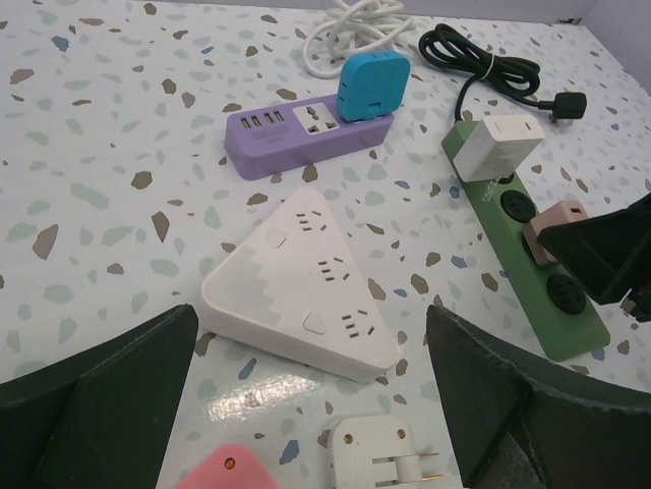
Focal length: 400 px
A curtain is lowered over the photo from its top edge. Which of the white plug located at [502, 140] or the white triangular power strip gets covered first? The white plug
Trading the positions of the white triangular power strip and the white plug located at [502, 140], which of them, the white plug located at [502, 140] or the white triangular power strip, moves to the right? The white triangular power strip
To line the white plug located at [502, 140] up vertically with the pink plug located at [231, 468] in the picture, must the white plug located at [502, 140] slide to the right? No
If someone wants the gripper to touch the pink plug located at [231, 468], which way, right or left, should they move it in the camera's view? Left
